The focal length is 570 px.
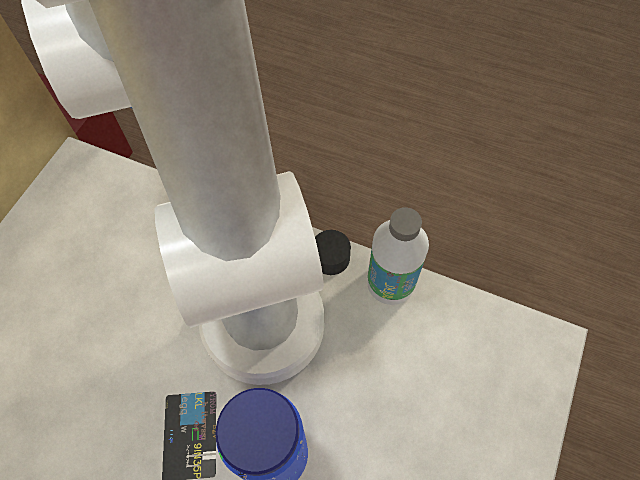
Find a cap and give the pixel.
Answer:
(333, 251)

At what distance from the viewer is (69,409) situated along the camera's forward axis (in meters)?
0.60

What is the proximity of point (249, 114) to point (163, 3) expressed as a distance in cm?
8.9

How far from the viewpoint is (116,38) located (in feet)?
0.95

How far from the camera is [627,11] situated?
1799 millimetres

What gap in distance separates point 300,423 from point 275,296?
110mm

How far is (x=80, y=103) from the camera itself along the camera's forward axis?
1.325 ft

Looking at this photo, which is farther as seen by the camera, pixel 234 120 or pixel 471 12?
pixel 471 12

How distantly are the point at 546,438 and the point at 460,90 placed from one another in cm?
126.1

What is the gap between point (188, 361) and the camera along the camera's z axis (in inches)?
24.69

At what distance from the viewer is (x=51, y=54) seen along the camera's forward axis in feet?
1.23

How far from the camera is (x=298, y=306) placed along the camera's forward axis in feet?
2.03

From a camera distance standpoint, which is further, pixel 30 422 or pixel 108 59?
pixel 30 422

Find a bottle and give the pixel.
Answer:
(397,257)

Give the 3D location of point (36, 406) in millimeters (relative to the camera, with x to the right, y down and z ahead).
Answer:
(-303, 178, 607)

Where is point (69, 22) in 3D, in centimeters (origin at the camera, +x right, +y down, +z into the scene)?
(-16.4, -14.2, 37.1)

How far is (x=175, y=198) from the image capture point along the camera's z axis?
38.3cm

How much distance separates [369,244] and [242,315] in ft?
3.10
